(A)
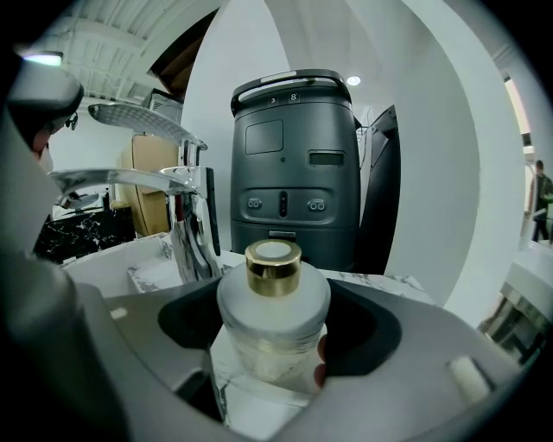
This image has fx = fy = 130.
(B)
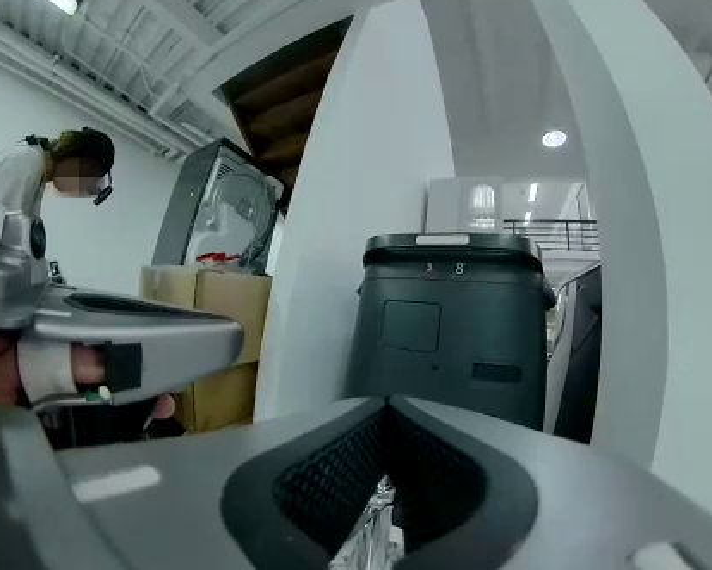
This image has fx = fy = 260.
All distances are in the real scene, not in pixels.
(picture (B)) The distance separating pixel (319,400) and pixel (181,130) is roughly 2764 millimetres.
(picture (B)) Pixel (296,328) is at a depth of 769 millimetres.
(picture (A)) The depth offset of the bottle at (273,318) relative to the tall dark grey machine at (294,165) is -366 millimetres.
